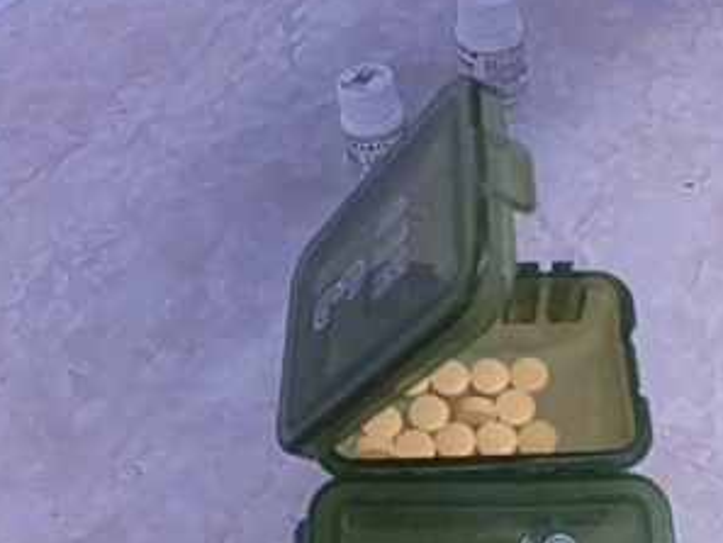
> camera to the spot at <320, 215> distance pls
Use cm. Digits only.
38.9
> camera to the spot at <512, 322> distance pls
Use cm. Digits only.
10.3
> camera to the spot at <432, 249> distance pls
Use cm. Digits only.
8.1
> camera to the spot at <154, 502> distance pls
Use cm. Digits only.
30.3
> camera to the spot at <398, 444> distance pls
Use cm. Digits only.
9.6
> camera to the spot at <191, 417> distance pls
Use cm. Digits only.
32.6
